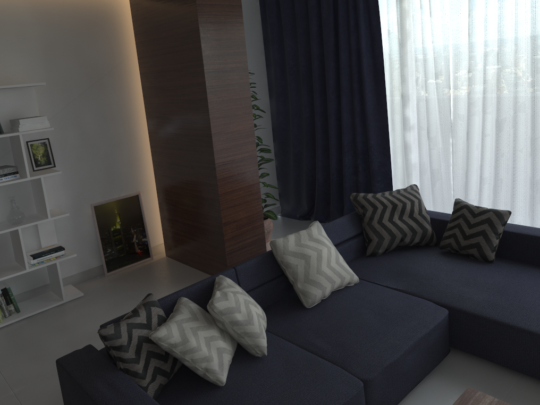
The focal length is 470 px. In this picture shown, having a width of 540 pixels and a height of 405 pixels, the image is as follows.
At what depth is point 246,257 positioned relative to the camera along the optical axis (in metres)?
4.18

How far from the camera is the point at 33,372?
309 centimetres

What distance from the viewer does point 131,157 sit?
4.54 m

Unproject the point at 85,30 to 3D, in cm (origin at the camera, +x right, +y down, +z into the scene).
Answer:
(-164, -153, 406)

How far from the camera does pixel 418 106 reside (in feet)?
13.8

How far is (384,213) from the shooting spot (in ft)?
11.7

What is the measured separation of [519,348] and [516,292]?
37 centimetres

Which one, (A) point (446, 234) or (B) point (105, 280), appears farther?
(B) point (105, 280)

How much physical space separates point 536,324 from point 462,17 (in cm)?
246

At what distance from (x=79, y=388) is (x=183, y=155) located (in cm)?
237

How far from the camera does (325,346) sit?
8.29ft

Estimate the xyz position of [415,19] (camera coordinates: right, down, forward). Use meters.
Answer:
(1.28, -1.60, 3.99)

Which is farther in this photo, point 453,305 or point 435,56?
point 435,56

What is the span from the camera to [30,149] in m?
3.90

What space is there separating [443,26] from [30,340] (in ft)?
13.3

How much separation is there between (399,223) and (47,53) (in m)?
3.20

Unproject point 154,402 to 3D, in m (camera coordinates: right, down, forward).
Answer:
(-0.45, 0.78, 1.92)

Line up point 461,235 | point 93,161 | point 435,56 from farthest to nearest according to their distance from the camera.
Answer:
point 93,161, point 435,56, point 461,235

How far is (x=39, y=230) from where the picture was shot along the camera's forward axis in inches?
159

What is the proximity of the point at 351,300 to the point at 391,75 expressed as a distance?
2.34 meters

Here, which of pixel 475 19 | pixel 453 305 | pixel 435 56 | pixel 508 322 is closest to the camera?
pixel 508 322

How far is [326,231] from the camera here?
135 inches
